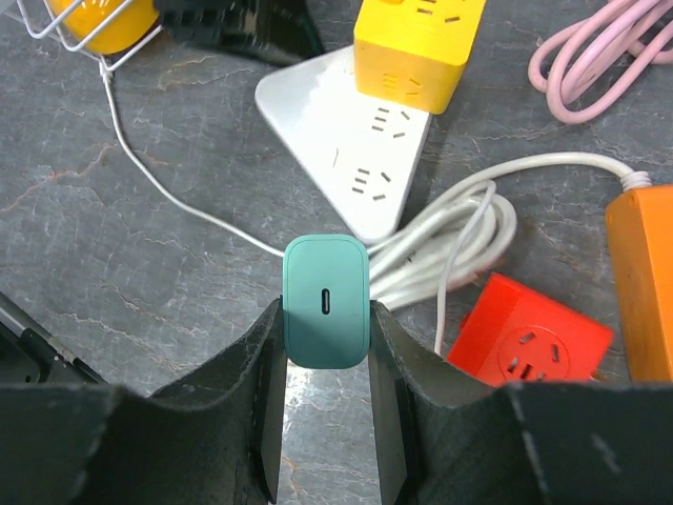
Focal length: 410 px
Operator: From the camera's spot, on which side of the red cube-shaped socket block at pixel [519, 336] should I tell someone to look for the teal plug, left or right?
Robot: Left
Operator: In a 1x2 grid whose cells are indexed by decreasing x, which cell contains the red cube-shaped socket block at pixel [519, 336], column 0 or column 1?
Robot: Column 0
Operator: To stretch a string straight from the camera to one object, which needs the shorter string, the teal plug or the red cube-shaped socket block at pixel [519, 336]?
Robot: The teal plug
